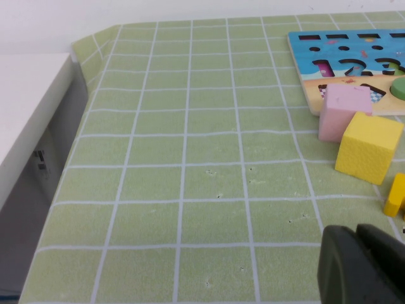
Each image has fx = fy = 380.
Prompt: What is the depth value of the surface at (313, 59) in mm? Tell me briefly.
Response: Maybe 445 mm.

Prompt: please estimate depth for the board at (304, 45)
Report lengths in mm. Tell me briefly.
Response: Roughly 478 mm from the viewpoint.

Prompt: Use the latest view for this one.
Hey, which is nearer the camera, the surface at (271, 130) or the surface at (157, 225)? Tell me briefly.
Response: The surface at (157, 225) is nearer.

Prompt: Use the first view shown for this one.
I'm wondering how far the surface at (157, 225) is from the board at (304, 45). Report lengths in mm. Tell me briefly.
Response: Roughly 321 mm in a straight line.

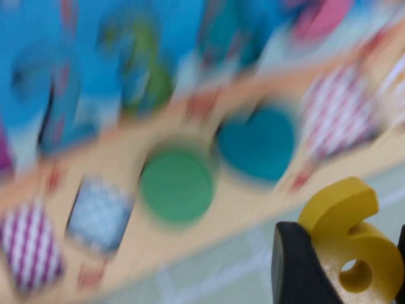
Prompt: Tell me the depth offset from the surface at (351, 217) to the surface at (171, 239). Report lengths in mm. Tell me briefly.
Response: It's 88 mm deeper.

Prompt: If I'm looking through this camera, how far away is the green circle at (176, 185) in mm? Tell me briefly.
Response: That's 191 mm.

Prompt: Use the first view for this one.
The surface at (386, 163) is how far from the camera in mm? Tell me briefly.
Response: The camera is 277 mm from the surface at (386, 163).

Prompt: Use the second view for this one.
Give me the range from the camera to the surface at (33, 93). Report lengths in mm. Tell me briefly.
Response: 187 mm, roughly.

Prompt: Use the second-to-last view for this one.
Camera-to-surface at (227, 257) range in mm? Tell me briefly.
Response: The depth is 243 mm.

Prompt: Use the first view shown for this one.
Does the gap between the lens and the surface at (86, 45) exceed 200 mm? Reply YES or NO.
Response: YES

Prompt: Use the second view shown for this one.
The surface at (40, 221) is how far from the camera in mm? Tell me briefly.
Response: The camera is 190 mm from the surface at (40, 221).

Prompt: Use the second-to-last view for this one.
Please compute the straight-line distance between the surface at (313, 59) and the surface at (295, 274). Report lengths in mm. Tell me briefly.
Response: 288 mm

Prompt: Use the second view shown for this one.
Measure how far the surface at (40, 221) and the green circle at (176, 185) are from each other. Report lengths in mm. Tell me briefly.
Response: Straight line: 69 mm.

